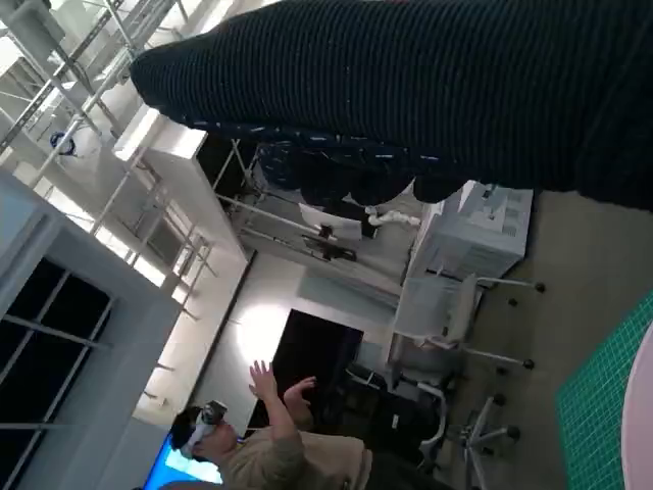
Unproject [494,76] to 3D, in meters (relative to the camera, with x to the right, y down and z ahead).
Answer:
(0.027, -0.027, 0.066)

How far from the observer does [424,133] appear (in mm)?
74

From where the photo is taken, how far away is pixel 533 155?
68mm

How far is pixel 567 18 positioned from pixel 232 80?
0.059 metres

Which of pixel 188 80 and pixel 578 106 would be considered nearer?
pixel 578 106

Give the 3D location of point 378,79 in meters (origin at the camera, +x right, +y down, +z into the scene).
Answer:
(0.009, -0.030, 0.074)

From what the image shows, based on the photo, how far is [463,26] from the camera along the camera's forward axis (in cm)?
6.8

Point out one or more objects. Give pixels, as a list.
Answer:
- person (275,440)

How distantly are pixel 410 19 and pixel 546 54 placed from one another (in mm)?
23

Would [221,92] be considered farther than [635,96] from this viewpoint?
Yes

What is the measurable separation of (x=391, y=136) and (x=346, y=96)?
0.036 ft

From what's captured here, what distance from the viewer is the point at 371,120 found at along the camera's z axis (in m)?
0.077

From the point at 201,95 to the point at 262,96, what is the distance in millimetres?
14

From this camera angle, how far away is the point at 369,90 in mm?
75

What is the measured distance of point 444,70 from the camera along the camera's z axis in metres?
0.069

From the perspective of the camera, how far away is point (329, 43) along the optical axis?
0.246 ft

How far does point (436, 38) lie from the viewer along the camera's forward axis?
0.228ft
